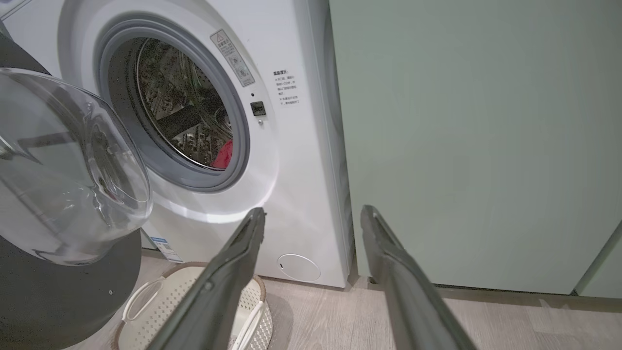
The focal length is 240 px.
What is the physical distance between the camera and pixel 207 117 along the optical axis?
0.741 metres

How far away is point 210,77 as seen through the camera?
367 mm

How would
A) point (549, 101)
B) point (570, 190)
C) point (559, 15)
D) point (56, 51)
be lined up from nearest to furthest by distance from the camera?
point (559, 15) < point (549, 101) < point (570, 190) < point (56, 51)

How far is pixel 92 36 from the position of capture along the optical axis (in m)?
0.384

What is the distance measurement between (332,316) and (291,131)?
447 mm

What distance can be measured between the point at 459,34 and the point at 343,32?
0.434 ft

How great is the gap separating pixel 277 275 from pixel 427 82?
1.839ft

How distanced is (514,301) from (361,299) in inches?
13.60

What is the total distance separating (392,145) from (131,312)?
62.5 cm

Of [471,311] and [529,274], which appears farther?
[471,311]

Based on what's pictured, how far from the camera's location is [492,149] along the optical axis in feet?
1.048

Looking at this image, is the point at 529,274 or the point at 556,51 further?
the point at 529,274

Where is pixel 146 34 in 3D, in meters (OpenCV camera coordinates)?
(-0.254, -0.219, 0.360)

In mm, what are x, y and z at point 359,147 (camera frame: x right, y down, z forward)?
(79, -42, 366)

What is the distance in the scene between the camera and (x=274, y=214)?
0.494 m

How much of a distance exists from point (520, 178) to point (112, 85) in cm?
71.7

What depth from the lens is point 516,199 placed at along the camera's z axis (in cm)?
35.0

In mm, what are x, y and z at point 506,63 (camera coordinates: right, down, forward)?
(229, -129, 264)

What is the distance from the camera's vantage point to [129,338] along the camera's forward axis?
0.467m

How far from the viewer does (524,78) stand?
10.50 inches

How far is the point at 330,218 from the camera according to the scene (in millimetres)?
458

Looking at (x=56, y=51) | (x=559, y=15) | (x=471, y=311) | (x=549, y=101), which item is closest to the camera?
(x=559, y=15)

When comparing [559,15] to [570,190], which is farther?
[570,190]
